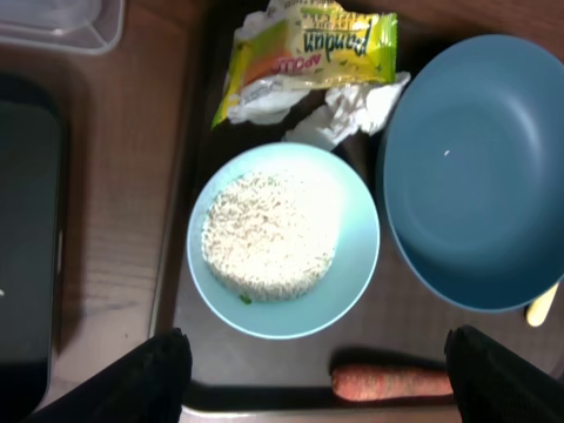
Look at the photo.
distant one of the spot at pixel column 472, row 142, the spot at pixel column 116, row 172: the spot at pixel column 472, row 142
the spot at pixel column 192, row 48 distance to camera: 25.8 cm
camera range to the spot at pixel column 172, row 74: 25.6 cm
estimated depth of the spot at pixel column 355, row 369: 28.4 cm
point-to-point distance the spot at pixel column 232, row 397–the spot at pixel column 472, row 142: 27.7 cm
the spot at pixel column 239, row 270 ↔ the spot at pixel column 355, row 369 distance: 11.9 cm
